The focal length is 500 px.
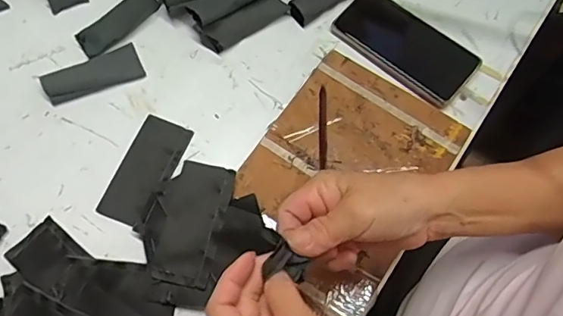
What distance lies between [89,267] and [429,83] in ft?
1.301

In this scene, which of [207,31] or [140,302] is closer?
[140,302]

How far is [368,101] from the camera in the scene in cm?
52.9

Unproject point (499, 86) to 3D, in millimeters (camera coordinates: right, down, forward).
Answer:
(240, -79, 538)

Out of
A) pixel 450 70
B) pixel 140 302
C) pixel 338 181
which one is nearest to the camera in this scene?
pixel 338 181

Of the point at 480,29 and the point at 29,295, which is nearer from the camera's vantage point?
the point at 29,295

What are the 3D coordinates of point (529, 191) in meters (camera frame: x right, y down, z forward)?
(0.178, 0.024, 0.352)

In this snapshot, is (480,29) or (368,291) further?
(480,29)

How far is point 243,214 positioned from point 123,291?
13.1 cm

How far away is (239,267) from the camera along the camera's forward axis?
12.65 inches

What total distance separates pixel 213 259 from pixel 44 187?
0.669 ft

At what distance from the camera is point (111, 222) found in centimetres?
50.8

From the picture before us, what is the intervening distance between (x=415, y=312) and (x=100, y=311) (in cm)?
29.1

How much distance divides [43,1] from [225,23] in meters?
0.230

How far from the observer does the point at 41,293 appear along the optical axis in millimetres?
476

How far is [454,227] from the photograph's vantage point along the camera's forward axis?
0.348m

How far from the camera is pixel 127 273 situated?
1.570ft

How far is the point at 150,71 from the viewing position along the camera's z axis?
566mm

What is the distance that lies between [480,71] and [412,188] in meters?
0.276

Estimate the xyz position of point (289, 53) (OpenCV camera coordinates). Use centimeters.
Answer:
(1.0, -12.0, 56.8)

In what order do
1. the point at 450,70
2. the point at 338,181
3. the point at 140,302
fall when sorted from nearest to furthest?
the point at 338,181, the point at 140,302, the point at 450,70

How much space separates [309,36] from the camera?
577 millimetres

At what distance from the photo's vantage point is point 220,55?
22.37 inches
